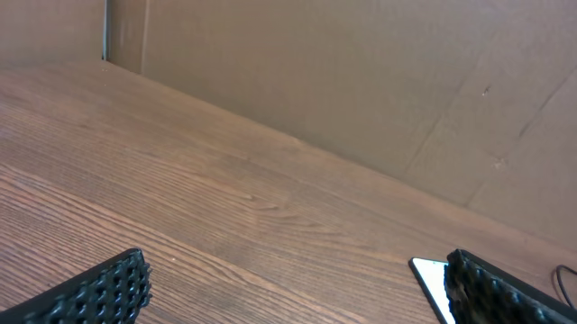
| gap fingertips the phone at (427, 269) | 36 cm |
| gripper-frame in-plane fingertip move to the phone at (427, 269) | 18 cm to the right, 22 cm down |
